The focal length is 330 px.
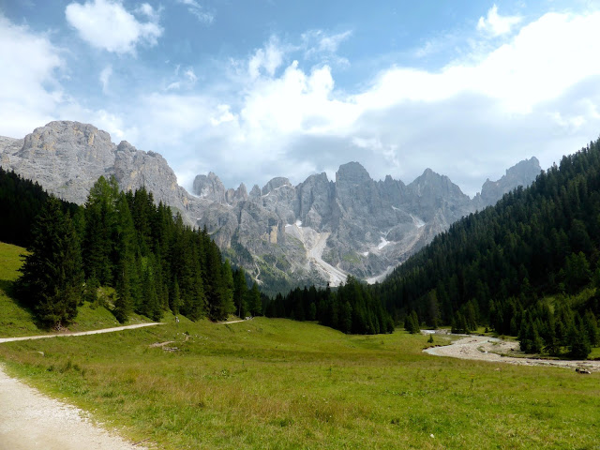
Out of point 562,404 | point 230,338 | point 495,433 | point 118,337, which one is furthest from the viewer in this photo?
point 230,338

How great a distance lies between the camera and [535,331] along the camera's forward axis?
7225 centimetres

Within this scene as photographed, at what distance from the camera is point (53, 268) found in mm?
44875

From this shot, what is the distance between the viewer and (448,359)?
183ft

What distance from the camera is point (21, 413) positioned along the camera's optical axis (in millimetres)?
13133

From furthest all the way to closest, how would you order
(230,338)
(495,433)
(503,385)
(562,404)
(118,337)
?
(230,338) > (118,337) > (503,385) > (562,404) > (495,433)

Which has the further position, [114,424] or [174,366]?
[174,366]

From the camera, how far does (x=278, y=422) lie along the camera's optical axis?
587 inches

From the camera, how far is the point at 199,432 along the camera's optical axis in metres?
12.4

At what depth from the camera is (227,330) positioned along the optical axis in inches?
2913

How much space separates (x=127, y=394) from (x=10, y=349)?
72.6ft

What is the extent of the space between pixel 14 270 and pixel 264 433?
2508 inches

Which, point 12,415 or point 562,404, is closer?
point 12,415

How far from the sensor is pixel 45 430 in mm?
11469

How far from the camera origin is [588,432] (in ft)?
51.3

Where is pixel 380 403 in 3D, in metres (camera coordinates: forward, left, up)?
(21.27, -5.12, -11.41)

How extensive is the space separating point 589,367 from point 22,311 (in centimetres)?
8117

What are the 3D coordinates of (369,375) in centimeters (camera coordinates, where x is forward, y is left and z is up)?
(3369, -707, -1523)

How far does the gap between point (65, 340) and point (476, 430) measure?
1707 inches

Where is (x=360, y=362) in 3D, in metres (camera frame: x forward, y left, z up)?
(47.59, -8.64, -19.64)

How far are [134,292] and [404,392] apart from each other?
59104 mm

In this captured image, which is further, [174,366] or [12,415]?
[174,366]

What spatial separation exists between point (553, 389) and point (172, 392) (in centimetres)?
2925
